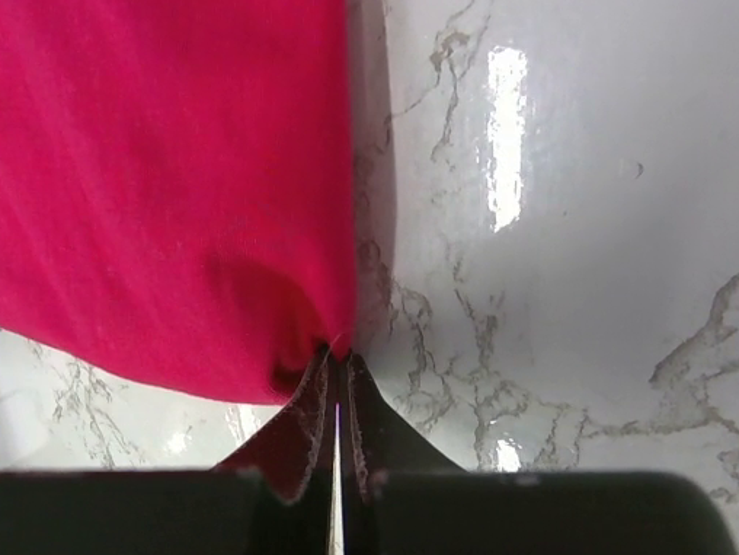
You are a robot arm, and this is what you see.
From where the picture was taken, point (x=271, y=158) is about 0.124 metres away.
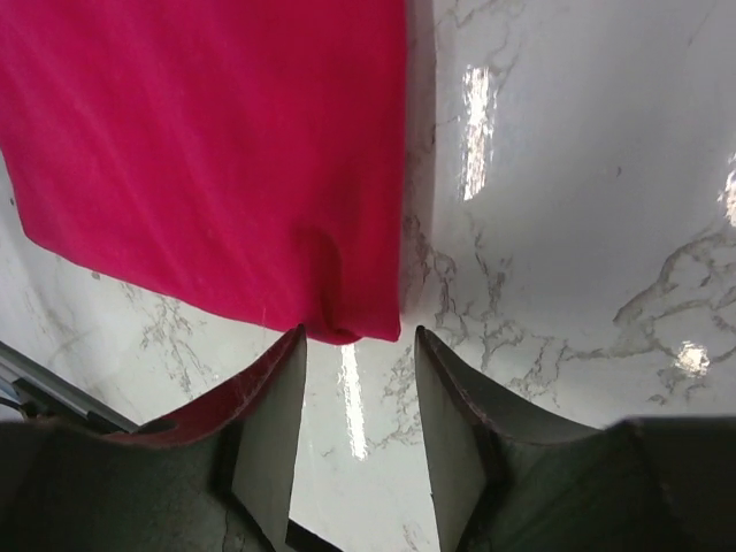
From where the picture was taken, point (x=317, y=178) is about 0.135 metres away.
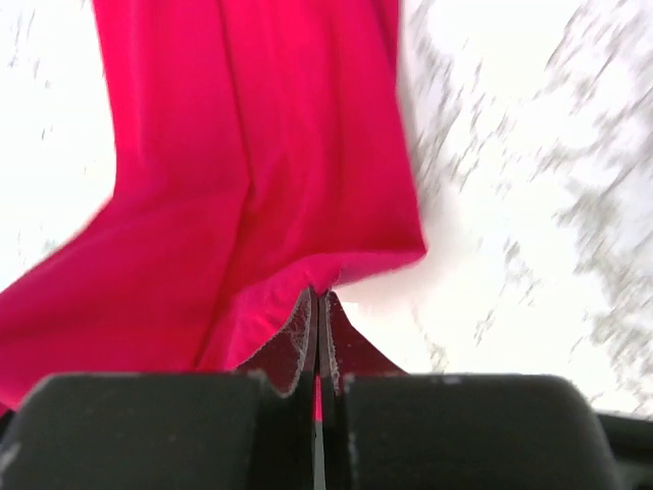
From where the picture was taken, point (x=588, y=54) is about 0.199 metres away.
